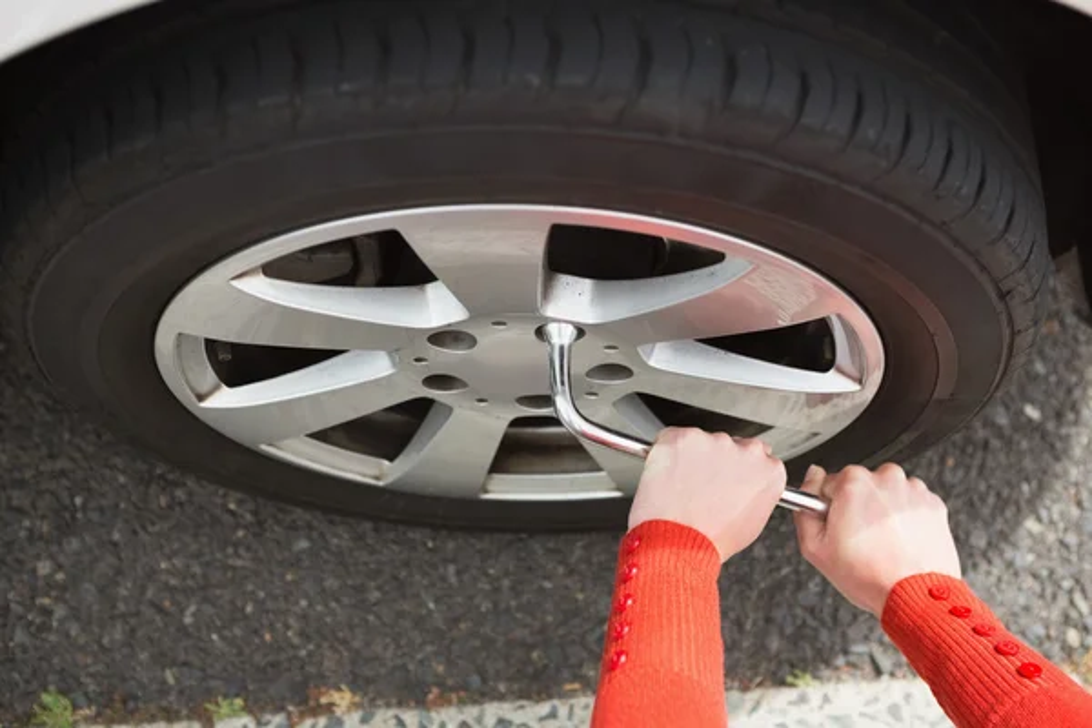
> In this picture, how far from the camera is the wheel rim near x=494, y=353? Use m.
1.2
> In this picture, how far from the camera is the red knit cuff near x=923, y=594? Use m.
1.1
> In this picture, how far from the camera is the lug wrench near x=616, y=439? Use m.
1.2
